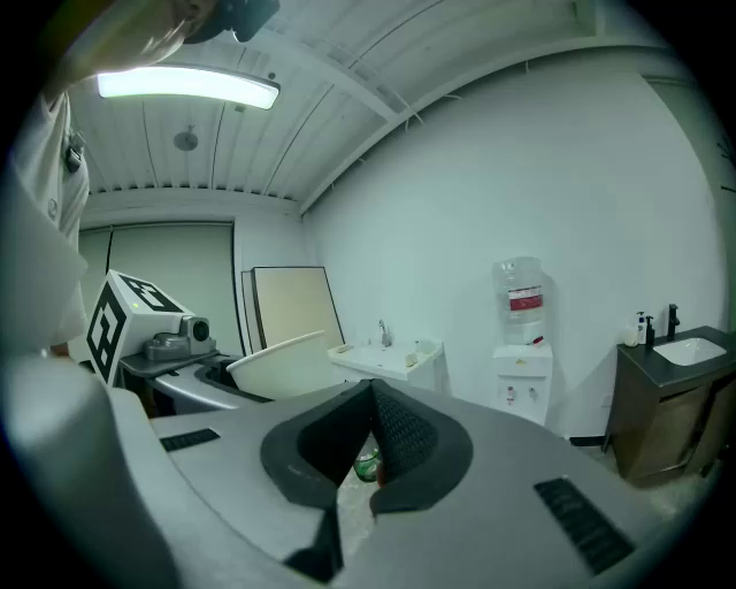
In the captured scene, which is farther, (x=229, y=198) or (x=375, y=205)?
(x=229, y=198)

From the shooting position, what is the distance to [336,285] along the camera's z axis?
2.08 meters

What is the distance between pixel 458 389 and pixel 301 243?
2542mm

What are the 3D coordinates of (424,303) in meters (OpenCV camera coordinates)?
(0.422, 0.075, 1.298)

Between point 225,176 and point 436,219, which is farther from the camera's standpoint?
point 225,176

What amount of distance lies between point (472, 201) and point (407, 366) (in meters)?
1.14

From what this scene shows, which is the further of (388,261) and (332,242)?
(332,242)

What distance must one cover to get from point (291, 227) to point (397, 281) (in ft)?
6.13

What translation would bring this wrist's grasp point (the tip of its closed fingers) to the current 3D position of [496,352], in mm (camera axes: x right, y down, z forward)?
(666, 257, 660)

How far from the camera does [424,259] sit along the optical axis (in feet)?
4.15

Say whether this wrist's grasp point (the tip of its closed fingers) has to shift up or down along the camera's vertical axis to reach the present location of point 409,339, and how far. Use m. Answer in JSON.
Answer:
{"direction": "down", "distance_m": 0.341}

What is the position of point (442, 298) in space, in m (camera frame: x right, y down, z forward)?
(0.520, 0.037, 1.196)

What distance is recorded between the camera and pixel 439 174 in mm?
1093

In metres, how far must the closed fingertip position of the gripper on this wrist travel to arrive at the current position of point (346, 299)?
1.88

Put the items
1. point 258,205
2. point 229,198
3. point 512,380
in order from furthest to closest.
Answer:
point 258,205 > point 229,198 > point 512,380

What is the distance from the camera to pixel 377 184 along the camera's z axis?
1.51 meters

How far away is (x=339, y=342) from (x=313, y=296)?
63.9cm

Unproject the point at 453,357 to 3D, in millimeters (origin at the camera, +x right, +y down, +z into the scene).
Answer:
(612, 467, 1159)

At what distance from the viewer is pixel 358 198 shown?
1.70 meters

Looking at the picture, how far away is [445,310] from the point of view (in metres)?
1.19

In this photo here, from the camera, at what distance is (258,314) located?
5.405 feet

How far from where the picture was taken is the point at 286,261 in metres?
2.19

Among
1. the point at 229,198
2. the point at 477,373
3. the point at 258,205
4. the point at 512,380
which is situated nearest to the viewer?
the point at 512,380

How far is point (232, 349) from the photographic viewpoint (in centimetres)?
169.9

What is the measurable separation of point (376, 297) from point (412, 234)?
26.00 inches

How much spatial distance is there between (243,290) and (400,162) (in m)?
2.11

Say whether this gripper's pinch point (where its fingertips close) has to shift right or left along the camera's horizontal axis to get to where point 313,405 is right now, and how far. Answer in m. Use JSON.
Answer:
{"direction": "left", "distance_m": 0.020}
